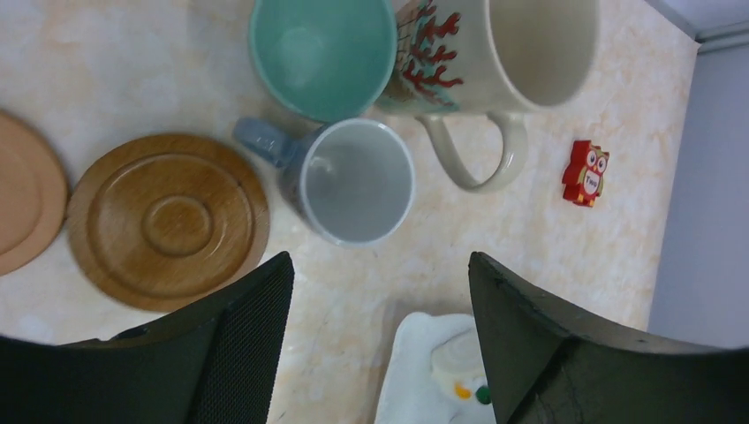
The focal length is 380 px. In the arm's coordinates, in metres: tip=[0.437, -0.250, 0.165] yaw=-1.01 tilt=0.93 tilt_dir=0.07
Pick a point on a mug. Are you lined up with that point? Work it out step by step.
Mug: pixel (367, 203)
Where the gripper would land if lowered vertically: (321, 241)
Gap right in the picture ≈ 0.038 m
Gap up in the picture ≈ 0.017 m
Picture right, in the arm's axes = (cos(yaw), sin(yaw)) = (cos(-1.01), sin(-1.01)) = (0.532, -0.847)
Picture up, in the arm's axes = (-sin(yaw), cos(yaw)) = (0.847, 0.532)
Move = gap right × picture right + gap up × picture up = 0.038 × (0.532, -0.847) + 0.017 × (0.847, 0.532) = (0.035, -0.023) m
Target = tip + move = (0.437, -0.250) + (0.035, -0.023) = (0.472, -0.273) m
Length of the move = √(0.035² + (-0.023)²) = 0.042 m
Lined up (within 0.02 m)? 0.042 ≥ 0.02, so no
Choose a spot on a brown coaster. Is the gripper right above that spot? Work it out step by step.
Brown coaster: pixel (170, 224)
Where the gripper would land if lowered vertically: (321, 241)
Gap right in the picture ≈ -0.064 m
Gap up in the picture ≈ 0.004 m
Picture right, in the arm's axes = (cos(yaw), sin(yaw)) = (cos(-1.01), sin(-1.01)) = (0.532, -0.847)
Picture up, in the arm's axes = (-sin(yaw), cos(yaw)) = (0.847, 0.532)
Move = gap right × picture right + gap up × picture up = -0.064 × (0.532, -0.847) + 0.004 × (0.847, 0.532) = (-0.031, 0.056) m
Target = tip + move = (0.437, -0.250) + (-0.031, 0.056) = (0.406, -0.194) m
Length of the move = √((-0.031)² + 0.056²) = 0.064 m
Lined up (within 0.02 m)? 0.064 ≥ 0.02, so no
